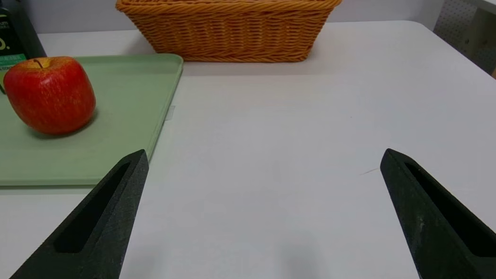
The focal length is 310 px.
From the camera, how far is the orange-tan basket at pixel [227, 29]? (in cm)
40.3 centimeters.
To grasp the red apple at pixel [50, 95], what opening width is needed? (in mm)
75 millimeters.
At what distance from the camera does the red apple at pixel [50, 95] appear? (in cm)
28.4 centimeters.
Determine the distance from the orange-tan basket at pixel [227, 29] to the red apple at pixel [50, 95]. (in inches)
9.1 inches.
